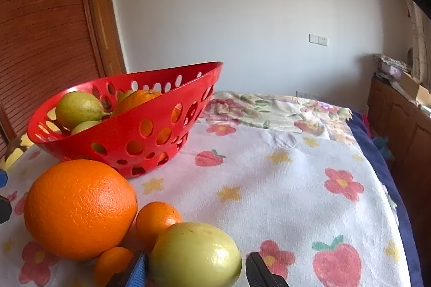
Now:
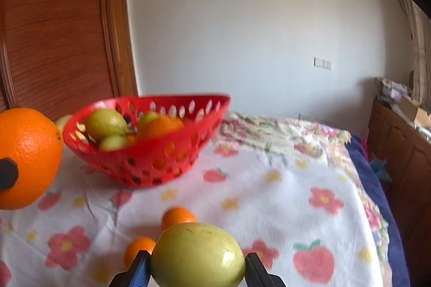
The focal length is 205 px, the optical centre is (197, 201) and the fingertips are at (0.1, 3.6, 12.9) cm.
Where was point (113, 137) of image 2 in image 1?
[87, 123]
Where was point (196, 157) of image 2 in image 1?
[184, 137]
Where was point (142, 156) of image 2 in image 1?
[113, 140]
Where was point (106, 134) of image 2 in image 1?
[78, 120]
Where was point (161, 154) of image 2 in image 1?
[137, 135]
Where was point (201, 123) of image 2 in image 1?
[186, 94]
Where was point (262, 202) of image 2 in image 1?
[270, 190]
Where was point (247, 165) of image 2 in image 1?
[247, 144]
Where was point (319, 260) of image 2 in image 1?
[344, 263]
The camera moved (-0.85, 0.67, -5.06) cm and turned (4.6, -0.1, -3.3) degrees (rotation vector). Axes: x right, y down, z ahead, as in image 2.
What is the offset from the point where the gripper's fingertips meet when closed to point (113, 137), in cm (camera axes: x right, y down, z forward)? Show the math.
Match in image 1: (87, 123)
Lens distortion: too large to triangulate
Estimated depth ≈ 26.3 cm
Right of the camera ≈ -11.8 cm
Down from the camera ≈ -9.0 cm
Offset = (right, down, depth) - fingertips = (-11.8, -9.0, 26.3) - (0.1, 3.6, 12.9) = (-11.9, -12.6, 13.4) cm
Would closing now pinch that exact spot? no
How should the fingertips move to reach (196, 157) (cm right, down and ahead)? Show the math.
Match in image 1: (184, 137)
Lens distortion: small
Without the rotation = (184, 137) rotated by (-4.6, 0.1, 3.3) degrees = (188, 154)
Shift in x = 188 - 196 = -8 px, too small to triangulate
Estimated depth ≈ 26.5 cm
Right of the camera = (x - centre x) · depth / focal length = (196 - 197) · 26.5 / 205 = -0.1 cm
Down from the camera = (y - centre y) · depth / focal length = (157 - 201) · 26.5 / 205 = -5.7 cm
Offset = (right, down, depth) - fingertips = (-0.1, -5.7, 26.5) - (0.1, 3.6, 12.9) = (-0.2, -9.3, 13.6) cm
Would closing now pinch that exact spot? no
